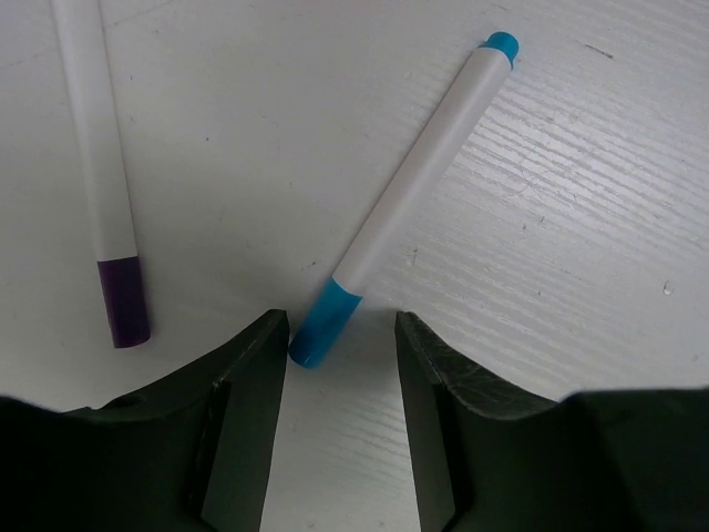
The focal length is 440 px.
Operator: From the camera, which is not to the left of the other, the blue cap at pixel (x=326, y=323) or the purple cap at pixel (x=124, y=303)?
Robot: The blue cap
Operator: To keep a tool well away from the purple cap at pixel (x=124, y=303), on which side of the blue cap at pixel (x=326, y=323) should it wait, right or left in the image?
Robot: Right
